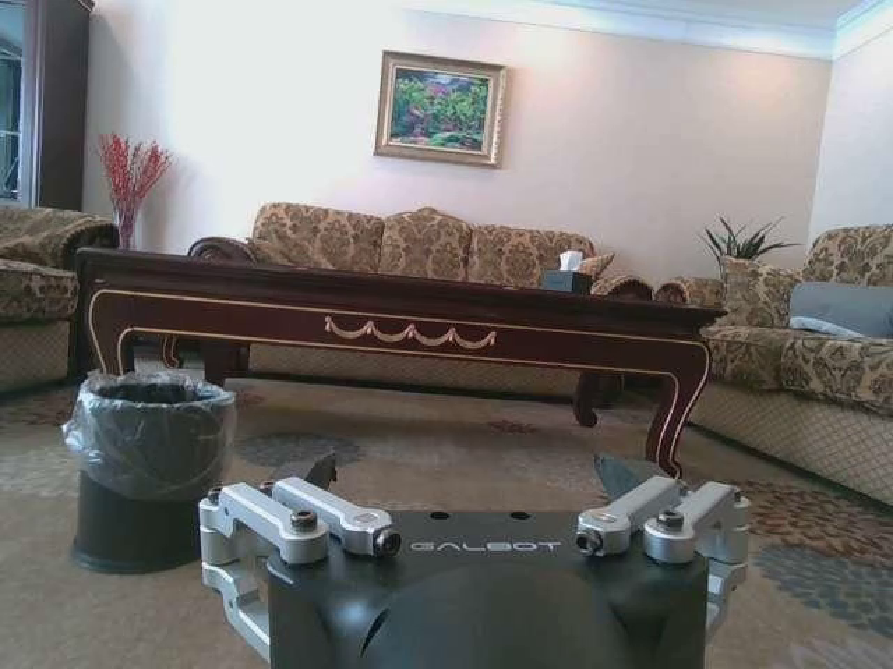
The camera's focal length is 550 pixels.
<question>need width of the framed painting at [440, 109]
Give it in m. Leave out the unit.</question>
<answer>0.801</answer>
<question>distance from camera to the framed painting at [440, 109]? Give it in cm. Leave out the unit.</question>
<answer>348.4</answer>
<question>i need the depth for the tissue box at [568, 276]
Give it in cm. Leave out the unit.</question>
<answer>178.6</answer>
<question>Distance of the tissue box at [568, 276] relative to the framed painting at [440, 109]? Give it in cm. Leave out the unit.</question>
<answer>215.7</answer>
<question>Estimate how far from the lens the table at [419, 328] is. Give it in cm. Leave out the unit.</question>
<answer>145.3</answer>
